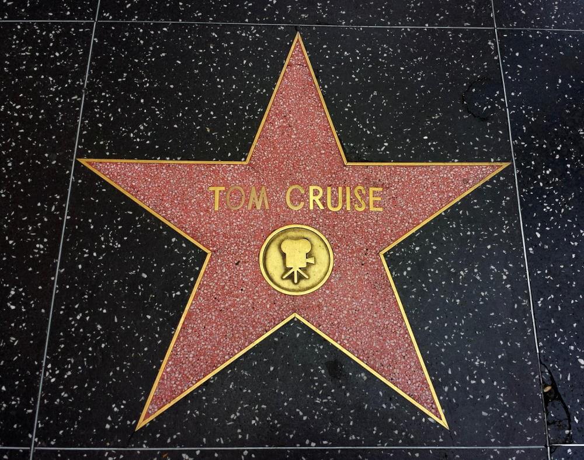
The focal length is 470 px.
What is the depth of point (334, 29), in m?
1.076
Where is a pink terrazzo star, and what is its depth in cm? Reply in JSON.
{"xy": [243, 234], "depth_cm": 97.2}
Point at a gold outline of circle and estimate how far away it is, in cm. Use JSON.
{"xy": [277, 286], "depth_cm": 95.2}
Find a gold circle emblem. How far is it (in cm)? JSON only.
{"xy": [296, 260], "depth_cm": 96.1}
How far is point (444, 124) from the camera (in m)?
1.040
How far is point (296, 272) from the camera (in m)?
0.956
